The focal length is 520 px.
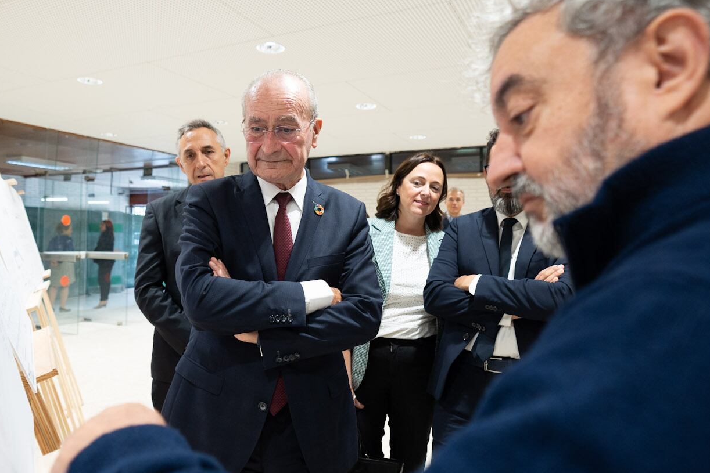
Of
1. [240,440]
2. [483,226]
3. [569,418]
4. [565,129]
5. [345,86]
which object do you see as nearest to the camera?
[569,418]

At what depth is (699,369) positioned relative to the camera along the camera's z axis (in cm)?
35

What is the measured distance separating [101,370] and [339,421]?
151 inches

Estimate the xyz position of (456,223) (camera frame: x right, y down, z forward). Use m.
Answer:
(0.41, -0.06, 2.17)

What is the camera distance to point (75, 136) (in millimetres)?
6795

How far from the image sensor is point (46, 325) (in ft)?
8.12

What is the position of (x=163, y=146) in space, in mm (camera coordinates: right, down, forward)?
(-2975, -1395, 7654)

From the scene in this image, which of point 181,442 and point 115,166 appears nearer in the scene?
point 181,442

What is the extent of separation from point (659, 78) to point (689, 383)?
367 millimetres

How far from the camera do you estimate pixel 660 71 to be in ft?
1.90

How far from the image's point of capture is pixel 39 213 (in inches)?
231

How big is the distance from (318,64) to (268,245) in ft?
11.0

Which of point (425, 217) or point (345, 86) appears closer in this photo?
point (425, 217)

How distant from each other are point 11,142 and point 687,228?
25.2 ft

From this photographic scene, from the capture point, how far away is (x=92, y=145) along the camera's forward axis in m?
7.12

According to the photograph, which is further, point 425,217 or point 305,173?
point 425,217

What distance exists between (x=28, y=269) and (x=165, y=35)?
2.04 metres

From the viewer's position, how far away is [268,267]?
137cm

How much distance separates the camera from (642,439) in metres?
0.32

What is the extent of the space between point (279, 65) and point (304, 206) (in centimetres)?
328

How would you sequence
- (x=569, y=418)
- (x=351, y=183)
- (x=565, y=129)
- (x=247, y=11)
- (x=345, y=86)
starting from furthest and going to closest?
(x=351, y=183)
(x=345, y=86)
(x=247, y=11)
(x=565, y=129)
(x=569, y=418)

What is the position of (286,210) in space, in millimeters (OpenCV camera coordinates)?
(-203, -77, 1471)

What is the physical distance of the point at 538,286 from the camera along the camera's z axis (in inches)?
70.6
